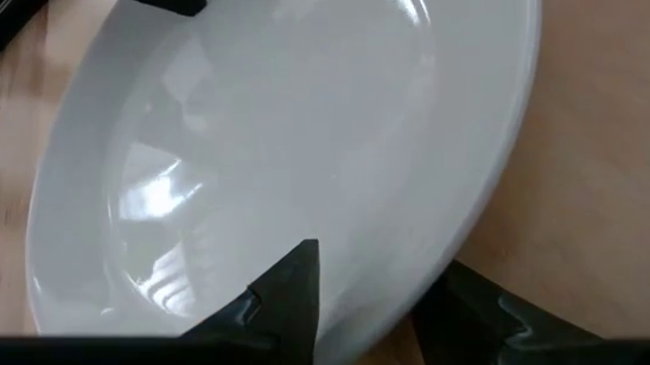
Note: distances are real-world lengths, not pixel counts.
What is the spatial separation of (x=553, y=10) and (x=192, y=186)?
0.517 feet

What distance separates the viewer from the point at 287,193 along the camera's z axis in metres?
0.149

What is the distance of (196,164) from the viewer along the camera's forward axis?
0.594 feet

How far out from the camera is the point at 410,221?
11.2 centimetres

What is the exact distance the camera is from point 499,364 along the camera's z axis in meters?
0.060

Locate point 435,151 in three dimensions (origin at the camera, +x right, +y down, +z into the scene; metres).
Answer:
(0.034, -0.010, 0.116)

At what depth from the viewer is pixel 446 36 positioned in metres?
0.123

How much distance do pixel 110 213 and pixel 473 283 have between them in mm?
187

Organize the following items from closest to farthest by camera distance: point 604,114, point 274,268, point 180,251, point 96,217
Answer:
point 274,268, point 604,114, point 180,251, point 96,217

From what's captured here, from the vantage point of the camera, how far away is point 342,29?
0.508ft

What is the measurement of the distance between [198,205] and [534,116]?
0.136 meters

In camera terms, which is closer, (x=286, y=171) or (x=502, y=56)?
(x=502, y=56)

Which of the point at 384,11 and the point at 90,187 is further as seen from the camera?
the point at 90,187

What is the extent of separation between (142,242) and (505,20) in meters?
0.172

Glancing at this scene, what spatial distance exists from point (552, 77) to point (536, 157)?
27 mm

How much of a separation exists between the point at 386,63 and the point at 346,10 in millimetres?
33

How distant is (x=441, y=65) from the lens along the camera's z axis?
0.123m

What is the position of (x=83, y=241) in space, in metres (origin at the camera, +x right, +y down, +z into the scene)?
(-0.121, 0.029, 0.190)

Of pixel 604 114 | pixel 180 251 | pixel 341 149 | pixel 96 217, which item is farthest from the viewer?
pixel 96 217

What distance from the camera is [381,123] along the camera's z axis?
0.135 meters

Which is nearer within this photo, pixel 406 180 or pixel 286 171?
pixel 406 180

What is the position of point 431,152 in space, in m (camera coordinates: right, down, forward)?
(0.033, -0.009, 0.118)

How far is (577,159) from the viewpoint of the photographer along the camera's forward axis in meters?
0.107
